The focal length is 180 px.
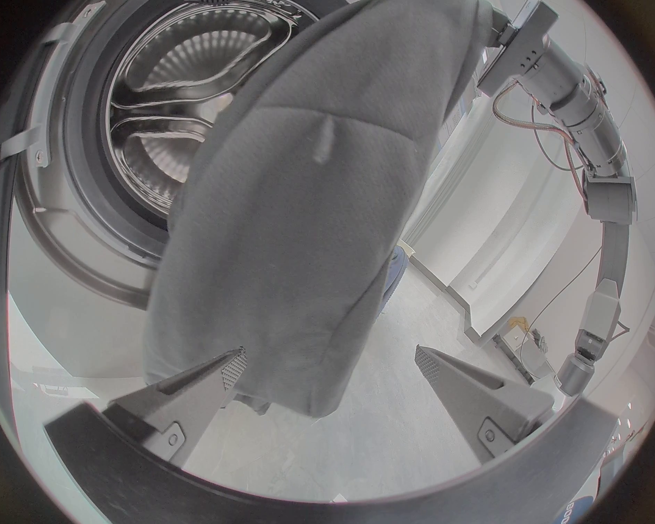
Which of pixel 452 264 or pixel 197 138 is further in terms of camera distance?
pixel 452 264

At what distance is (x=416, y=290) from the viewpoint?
158.1 centimetres

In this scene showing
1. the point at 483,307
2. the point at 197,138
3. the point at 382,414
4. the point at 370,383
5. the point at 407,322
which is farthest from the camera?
the point at 483,307

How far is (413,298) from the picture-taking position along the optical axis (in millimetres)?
1389

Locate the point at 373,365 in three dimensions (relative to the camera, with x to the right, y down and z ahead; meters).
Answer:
(0.173, 0.387, 0.605)

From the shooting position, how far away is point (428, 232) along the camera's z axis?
204.4 cm

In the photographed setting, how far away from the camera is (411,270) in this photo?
204.2 centimetres

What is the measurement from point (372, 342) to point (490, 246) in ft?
6.911

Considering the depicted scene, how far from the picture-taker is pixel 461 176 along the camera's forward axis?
1.660m

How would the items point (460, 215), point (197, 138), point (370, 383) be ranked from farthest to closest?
point (460, 215), point (370, 383), point (197, 138)

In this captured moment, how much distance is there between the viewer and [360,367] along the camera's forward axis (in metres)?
0.568

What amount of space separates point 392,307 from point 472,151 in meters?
1.956

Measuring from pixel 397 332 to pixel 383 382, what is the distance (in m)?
0.362

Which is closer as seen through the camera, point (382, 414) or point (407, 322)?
point (382, 414)

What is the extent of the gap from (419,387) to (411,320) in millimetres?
507

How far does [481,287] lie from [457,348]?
1.275m

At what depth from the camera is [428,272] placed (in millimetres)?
2077

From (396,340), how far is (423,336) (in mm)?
301

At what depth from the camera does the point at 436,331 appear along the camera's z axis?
3.589 feet

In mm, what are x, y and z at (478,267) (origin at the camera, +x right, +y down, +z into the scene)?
(1880, 78, 1820)

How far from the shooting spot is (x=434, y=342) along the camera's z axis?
968 millimetres

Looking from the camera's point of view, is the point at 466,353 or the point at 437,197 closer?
the point at 466,353

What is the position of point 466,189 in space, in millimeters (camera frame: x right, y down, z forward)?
(1646, -850, 1704)
